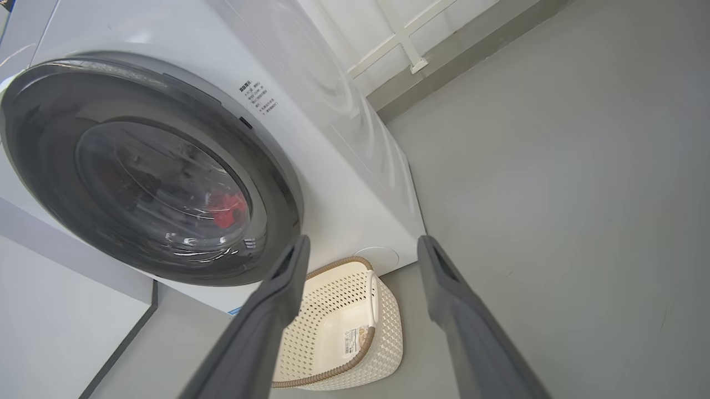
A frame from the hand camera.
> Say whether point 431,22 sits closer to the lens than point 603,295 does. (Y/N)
N.
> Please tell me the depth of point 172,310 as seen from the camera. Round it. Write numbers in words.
Fifty-six inches.
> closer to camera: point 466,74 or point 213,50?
Point 213,50.
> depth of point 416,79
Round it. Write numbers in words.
Forty-three inches.
